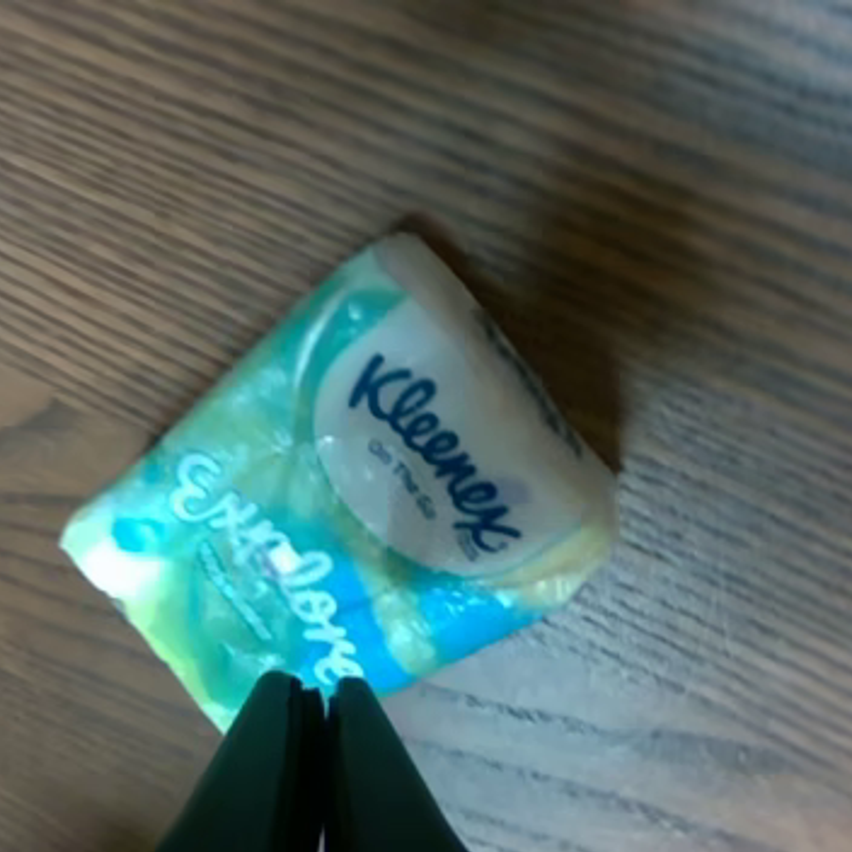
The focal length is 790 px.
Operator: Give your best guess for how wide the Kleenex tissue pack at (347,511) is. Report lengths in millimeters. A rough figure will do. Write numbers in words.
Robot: fifty-one millimetres
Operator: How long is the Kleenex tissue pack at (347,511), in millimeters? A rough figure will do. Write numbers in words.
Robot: seventy-two millimetres
